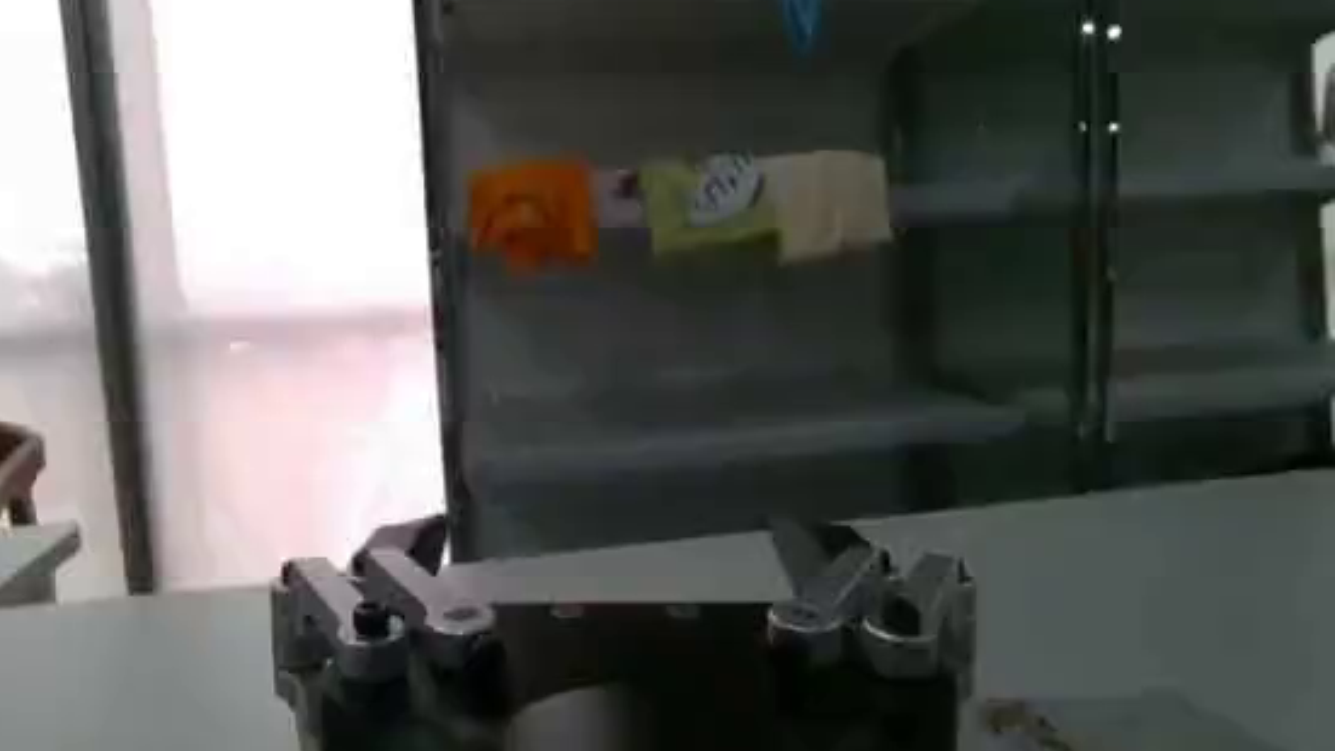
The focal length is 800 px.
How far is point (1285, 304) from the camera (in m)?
1.746
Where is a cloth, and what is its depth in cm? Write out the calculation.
Pixel: (827, 182)
Endpoints: (819, 152), (835, 252)
Size in the image = √((835 − 819)² + (252 − 152)²) = 101 px
True size ≈ 15.5 cm
Distance = focal length × true size ÷ size in the image = 800 × 15.5 ÷ 101 = 122.8 cm
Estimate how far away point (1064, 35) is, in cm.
119.9
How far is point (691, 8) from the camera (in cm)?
125.8
